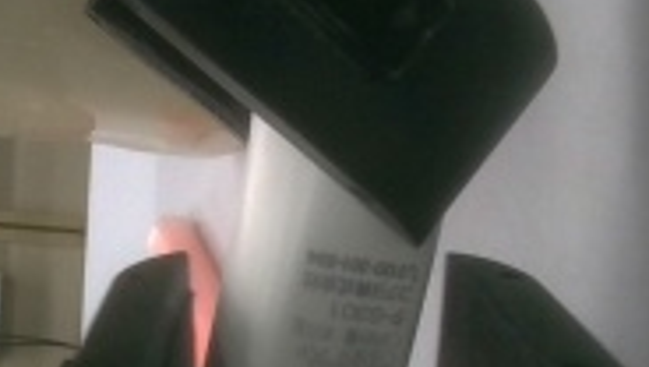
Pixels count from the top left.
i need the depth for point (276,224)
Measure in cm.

roughly 8.2 cm

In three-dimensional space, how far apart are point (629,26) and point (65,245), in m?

roughly 1.486 m

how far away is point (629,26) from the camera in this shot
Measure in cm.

roughly 12.8 cm

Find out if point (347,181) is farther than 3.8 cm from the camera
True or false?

true

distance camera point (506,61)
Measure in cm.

roughly 7.5 cm

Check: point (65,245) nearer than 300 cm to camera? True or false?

true

